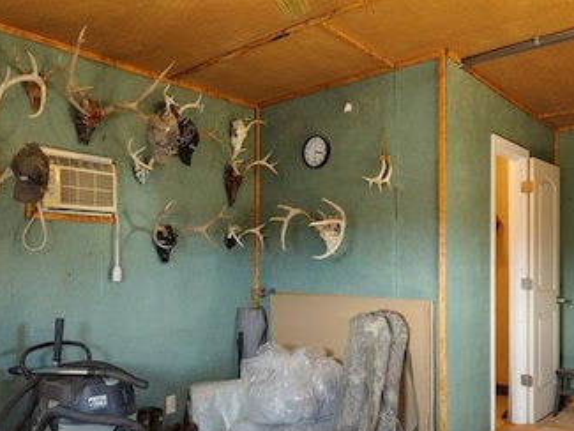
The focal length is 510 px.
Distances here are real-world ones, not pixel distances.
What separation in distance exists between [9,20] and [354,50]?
75.2 inches

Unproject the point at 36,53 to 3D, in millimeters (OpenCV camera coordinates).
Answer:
(-1414, -894, 3107)

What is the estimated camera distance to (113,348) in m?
3.24

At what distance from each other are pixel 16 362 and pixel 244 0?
2258mm

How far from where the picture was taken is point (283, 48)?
3.27 meters

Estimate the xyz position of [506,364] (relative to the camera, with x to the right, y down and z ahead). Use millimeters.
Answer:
(2165, 1477, 4855)

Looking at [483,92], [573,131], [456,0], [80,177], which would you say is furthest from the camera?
[573,131]

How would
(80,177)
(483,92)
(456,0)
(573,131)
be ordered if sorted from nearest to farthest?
(456,0) < (80,177) < (483,92) < (573,131)

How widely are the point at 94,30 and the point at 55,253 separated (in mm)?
1265

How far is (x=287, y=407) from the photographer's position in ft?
10.3

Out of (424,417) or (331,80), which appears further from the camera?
(331,80)

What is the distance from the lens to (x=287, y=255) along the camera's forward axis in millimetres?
4032

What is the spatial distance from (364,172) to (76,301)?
2044 mm

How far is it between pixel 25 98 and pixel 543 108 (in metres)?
3.90

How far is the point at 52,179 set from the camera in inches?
120

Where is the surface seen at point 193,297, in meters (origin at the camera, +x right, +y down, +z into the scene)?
(-0.68, 0.61, 3.74)

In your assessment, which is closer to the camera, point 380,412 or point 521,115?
point 380,412

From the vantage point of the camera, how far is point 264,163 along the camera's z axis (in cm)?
402

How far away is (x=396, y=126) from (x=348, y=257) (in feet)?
3.09

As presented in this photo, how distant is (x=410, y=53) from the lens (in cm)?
335

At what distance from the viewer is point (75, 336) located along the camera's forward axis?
3.06m

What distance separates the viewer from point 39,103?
3.05 m
